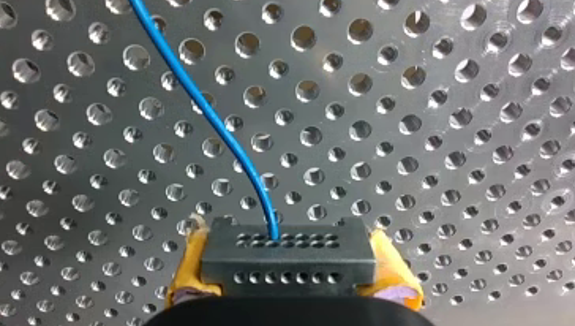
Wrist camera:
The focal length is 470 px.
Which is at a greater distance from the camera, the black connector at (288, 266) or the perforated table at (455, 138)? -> The perforated table.
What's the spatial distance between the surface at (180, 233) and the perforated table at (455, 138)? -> 5.0in.
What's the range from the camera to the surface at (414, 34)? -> 6.9in.
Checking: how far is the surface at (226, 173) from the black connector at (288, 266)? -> 3.8in.
